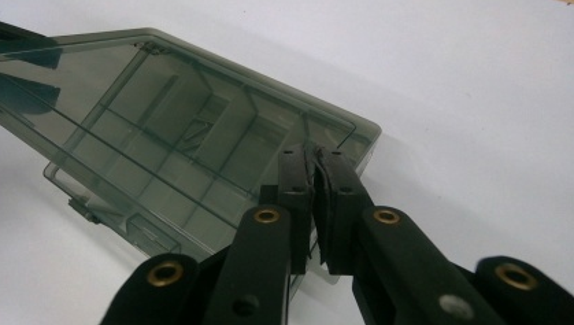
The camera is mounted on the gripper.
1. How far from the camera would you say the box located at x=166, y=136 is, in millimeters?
It's about 235 mm away.
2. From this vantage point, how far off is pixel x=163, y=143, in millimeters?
235 mm.
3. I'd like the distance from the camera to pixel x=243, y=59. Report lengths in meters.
Around 0.271 m.
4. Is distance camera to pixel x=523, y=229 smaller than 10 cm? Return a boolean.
False
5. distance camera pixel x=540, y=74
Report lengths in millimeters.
It's 231 mm away.
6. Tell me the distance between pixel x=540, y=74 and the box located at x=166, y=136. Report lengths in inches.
Around 11.7 in, point to point.
